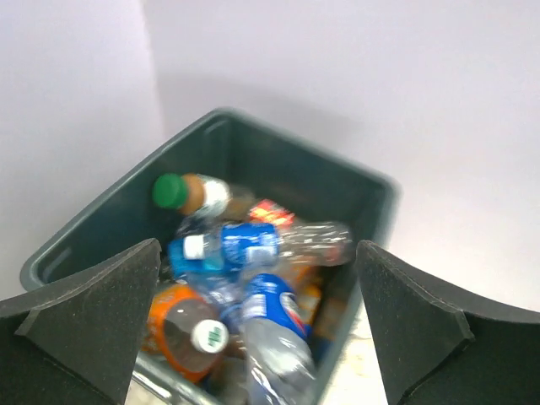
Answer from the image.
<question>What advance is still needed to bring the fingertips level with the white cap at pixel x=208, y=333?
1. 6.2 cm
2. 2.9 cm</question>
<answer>2</answer>
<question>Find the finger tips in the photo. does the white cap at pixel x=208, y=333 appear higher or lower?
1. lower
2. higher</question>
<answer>1</answer>
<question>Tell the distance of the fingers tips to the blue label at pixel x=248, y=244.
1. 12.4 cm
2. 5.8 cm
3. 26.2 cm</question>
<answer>3</answer>
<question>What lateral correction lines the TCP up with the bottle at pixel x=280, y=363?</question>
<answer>right by 1.3 cm</answer>
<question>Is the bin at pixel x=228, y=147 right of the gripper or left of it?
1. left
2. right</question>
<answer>1</answer>
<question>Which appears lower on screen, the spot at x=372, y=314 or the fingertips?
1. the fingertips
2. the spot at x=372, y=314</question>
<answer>2</answer>
